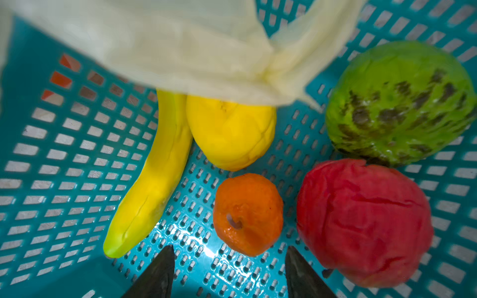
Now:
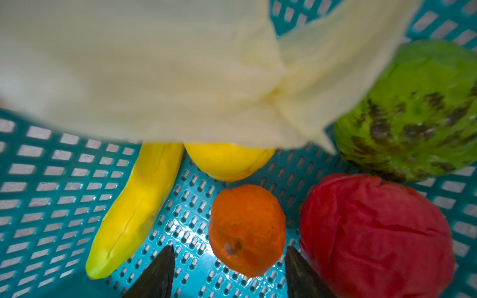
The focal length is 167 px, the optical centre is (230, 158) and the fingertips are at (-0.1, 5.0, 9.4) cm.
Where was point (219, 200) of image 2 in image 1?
[223, 186]
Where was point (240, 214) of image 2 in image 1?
[240, 196]
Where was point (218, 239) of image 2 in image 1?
[222, 219]
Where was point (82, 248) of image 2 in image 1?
[98, 235]
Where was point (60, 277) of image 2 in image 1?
[78, 261]
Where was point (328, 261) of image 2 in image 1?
[320, 234]
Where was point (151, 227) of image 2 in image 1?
[161, 214]
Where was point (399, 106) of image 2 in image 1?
[374, 94]
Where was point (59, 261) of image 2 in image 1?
[78, 244]
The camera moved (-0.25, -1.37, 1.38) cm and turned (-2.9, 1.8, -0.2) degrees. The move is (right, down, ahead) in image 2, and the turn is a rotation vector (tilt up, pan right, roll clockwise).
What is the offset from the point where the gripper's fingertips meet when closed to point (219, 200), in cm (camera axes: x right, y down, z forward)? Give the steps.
Same point in image 1: (223, 186)
Lens distortion: small
Without the rotation = (223, 186) rotated by (2.9, -1.8, 0.2) degrees = (218, 177)
Disparity in y = 177 - 200 = -23 px
Pixels from centre = 177 - 158 = 19 px
Depth = (focal length × move down - pixels from centre × move ahead) / disparity = (167 × (-1.37) - 19 × 1.38) / (-23) = (-228.79 - 26.22) / (-23) = -255.01 / (-23) = 11.1 cm
Right of the camera ≈ -0.7 cm
Down from the camera ≈ 2.6 cm
From the fingertips = (right, down, depth) - fingertips = (-0.7, 2.6, 11.1) - (-0.1, 5.0, 9.4) = (-0.6, -2.4, 1.7) cm
If I closed now, would that point be between the fingertips? no
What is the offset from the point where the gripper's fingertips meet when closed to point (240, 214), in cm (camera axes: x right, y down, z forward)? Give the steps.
Same point in image 1: (240, 196)
Lens distortion: small
Without the rotation = (240, 196) rotated by (2.9, -1.8, 0.2) degrees = (235, 187)
Disparity in y = 187 - 214 = -27 px
Pixels from centre = 187 - 158 = 29 px
Depth = (focal length × move down - pixels from centre × move ahead) / disparity = (167 × (-1.37) - 29 × 1.38) / (-27) = (-228.79 - 40.02) / (-27) = -268.81 / (-27) = 10.0 cm
Right of the camera ≈ 0.6 cm
Down from the camera ≈ 3.1 cm
From the fingertips = (right, down, depth) - fingertips = (0.6, 3.1, 10.0) - (-0.1, 5.0, 9.4) = (0.7, -1.9, 0.6) cm
If I closed now, would that point be between the fingertips? maybe
